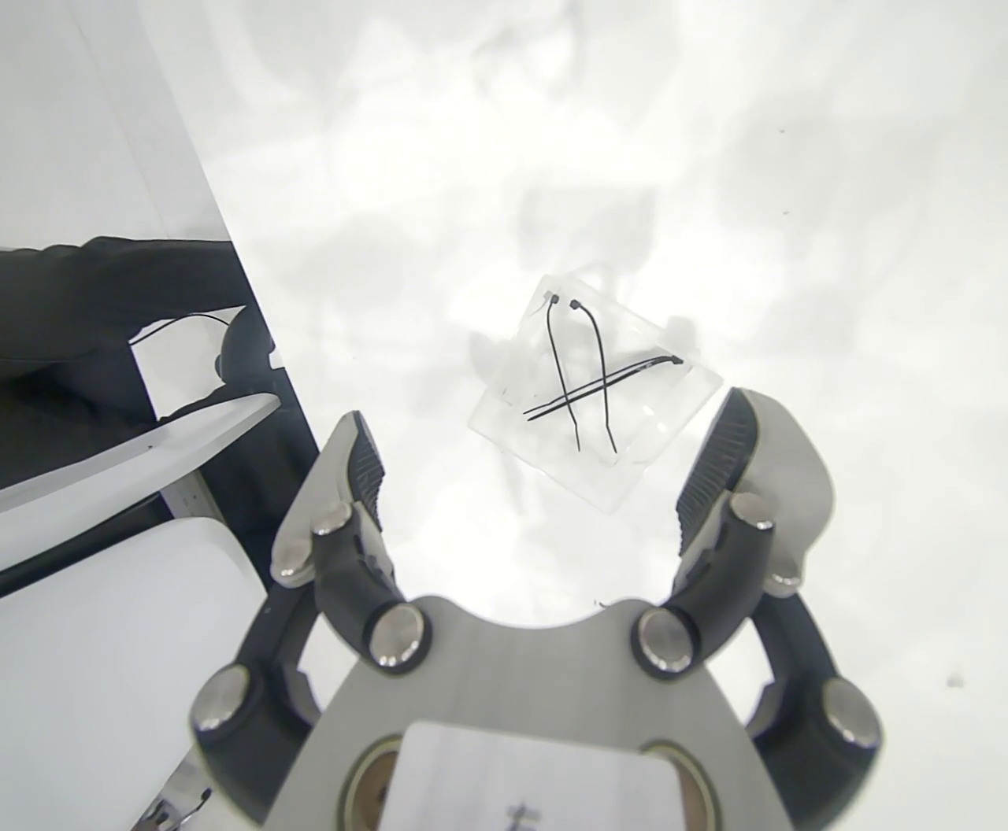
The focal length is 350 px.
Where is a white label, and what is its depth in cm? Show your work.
Location: (457, 777)
Endpoints: (393, 776), (677, 776)
Apparent size = 677 - 393 = 284 px
Real size ≈ 3.5 cm
Distance from the camera = focal length · real size / apparent size = 350 · 3.5 / 284 = 4.3 cm
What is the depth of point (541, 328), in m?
0.208
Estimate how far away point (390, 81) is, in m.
0.186
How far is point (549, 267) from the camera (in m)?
0.196
